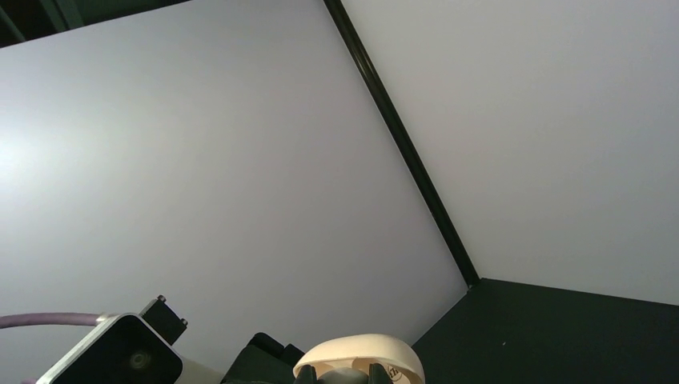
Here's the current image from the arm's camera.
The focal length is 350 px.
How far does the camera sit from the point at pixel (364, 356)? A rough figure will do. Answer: 4 in
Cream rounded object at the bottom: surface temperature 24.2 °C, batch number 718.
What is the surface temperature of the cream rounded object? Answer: 24.2 °C
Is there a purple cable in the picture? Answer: Yes, a purple cable comes in from the left side.
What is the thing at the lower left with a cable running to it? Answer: A silver and black camera-like device
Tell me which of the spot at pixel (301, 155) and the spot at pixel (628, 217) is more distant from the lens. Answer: The spot at pixel (301, 155)
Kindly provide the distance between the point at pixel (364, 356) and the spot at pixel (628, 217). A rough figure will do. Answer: 27 in
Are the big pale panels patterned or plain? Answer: Plain, with no pattern
